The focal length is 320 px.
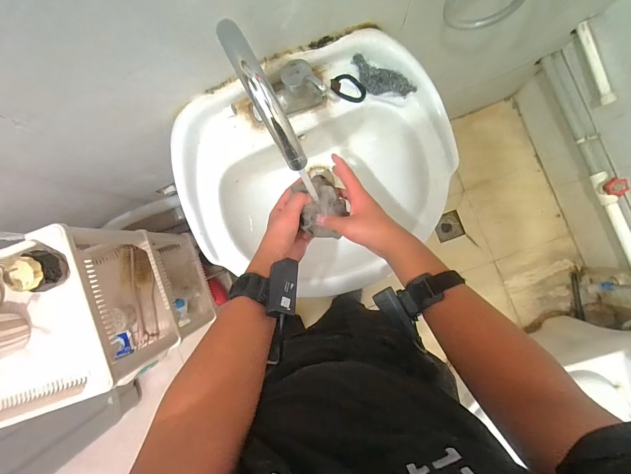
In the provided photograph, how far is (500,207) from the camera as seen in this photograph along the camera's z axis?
1220 millimetres

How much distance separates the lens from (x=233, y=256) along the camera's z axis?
56.5cm

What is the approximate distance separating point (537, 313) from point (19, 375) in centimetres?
153.9

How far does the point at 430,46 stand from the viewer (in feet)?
2.182

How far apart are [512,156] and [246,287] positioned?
1208 millimetres

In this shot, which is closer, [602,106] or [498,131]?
[602,106]

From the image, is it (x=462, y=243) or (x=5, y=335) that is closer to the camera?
(x=5, y=335)

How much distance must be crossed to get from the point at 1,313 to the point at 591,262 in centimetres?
166.3

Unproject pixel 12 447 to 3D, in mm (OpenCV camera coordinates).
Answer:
(-777, 538, 815)

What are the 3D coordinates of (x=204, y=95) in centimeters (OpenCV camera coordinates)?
(-18.3, -23.4, 52.4)

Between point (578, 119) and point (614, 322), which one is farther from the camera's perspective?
point (614, 322)

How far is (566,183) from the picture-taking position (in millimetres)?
1124

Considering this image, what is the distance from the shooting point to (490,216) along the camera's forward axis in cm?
122.4

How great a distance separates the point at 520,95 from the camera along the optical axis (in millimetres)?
1198

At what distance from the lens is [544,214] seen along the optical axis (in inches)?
46.43

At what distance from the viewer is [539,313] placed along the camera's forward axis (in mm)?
1195

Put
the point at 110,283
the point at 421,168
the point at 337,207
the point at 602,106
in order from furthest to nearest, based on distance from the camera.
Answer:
the point at 602,106 → the point at 110,283 → the point at 421,168 → the point at 337,207

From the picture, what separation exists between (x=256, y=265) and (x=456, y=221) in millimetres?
1050

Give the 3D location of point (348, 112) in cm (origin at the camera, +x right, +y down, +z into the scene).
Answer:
(5.8, -21.5, 54.8)

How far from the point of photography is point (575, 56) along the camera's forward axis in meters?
0.905

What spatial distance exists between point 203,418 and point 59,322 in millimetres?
584

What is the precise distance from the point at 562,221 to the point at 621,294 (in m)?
0.293

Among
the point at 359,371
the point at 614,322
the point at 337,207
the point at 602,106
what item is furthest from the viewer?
the point at 614,322
